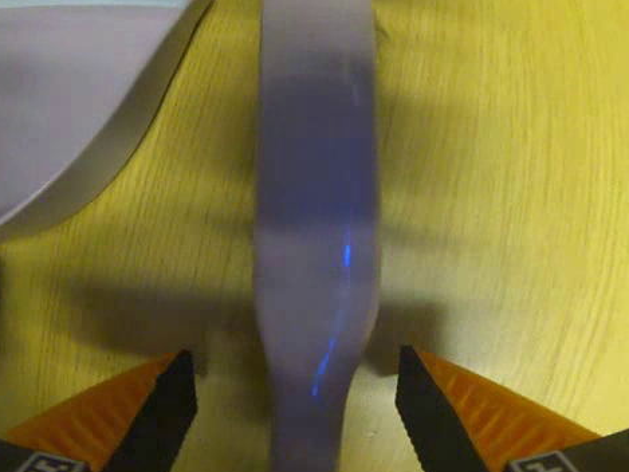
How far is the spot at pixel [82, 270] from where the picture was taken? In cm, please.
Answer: around 16.4 centimeters
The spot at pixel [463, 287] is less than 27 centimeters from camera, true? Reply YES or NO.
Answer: YES
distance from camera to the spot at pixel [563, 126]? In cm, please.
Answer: around 16.1 centimeters
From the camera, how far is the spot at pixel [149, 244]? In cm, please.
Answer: around 16.4 centimeters
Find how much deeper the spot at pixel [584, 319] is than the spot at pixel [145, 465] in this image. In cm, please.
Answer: around 7.2 centimeters
